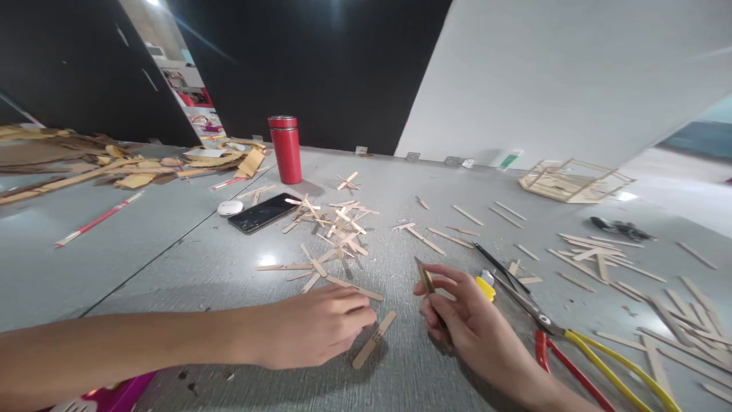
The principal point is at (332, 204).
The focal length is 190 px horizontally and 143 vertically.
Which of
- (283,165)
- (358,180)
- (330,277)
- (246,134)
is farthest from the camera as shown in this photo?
(246,134)

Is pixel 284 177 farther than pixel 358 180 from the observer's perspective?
No

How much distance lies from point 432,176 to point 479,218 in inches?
10.53

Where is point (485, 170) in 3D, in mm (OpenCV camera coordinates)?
(611, -179, 739)

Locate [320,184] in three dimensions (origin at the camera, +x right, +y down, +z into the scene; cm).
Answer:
(-3.6, -8.1, 56.4)

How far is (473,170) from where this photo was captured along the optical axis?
28.93 inches

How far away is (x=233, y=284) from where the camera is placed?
288mm

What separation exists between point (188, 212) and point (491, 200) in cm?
80.0

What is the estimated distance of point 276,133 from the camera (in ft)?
1.445

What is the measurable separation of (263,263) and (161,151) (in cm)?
74.4

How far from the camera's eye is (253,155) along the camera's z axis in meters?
0.631

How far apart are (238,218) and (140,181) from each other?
0.357 m

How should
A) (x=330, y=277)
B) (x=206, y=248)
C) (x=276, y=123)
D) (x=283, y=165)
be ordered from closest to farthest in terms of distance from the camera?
1. (x=330, y=277)
2. (x=206, y=248)
3. (x=276, y=123)
4. (x=283, y=165)

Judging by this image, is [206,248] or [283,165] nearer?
[206,248]

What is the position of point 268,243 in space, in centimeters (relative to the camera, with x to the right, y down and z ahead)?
(-12.4, 10.2, 36.1)

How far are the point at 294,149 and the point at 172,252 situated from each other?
38.5 centimetres

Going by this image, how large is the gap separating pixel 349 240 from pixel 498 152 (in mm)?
843

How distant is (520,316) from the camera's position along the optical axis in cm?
26.9

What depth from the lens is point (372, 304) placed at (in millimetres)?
272

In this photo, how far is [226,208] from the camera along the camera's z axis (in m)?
0.421

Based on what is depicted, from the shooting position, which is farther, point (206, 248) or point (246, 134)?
point (246, 134)

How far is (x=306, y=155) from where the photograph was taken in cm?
76.9

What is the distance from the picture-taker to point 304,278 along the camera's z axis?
0.301m
